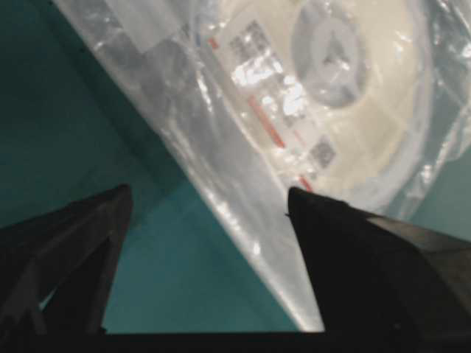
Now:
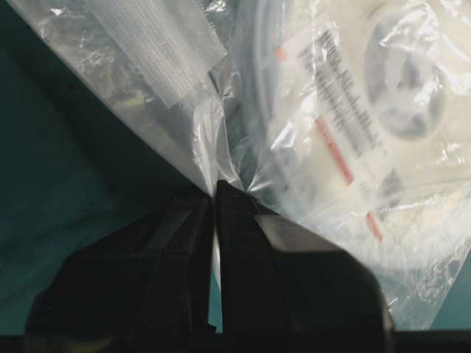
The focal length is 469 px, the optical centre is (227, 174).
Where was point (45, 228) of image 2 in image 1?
[67, 155]
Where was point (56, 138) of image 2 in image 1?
[75, 87]
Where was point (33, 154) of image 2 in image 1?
[58, 98]
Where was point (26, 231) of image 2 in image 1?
[53, 157]
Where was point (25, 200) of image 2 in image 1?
[52, 132]
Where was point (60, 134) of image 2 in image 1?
[78, 84]
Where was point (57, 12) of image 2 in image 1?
out of view
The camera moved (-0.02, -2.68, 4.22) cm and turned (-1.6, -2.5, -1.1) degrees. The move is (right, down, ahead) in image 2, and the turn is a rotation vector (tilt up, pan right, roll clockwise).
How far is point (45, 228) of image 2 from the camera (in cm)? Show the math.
Match in image 1: (67, 155)
Lens distortion: small
With the camera's turn undone = (67, 155) rotated by (1.6, 2.5, 1.1) degrees = (90, 139)
Disparity in y = 139 − 228 = -89 px
Pixels from centre = 139 − 174 = -35 px
Depth = (focal length × move down − pixels from centre × move ahead) ÷ disparity = (469 × (-2.68) − (-35) × 4.22) ÷ (-89) = (-1256.92 − (-147.7)) ÷ (-89) = -1109.22 ÷ (-89) = 12.5 cm
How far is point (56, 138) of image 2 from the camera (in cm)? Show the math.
Match in image 1: (75, 87)
Lens distortion: small
With the camera's turn undone = (75, 87) rotated by (1.6, 2.5, 1.1) degrees = (98, 72)
Disparity in y = 72 − 138 = -66 px
Pixels from centre = 72 − 174 = -102 px
Depth = (focal length × move down − pixels from centre × move ahead) ÷ disparity = (469 × (-2.68) − (-102) × 4.22) ÷ (-66) = (-1256.92 − (-430.44)) ÷ (-66) = -826.48 ÷ (-66) = 12.5 cm
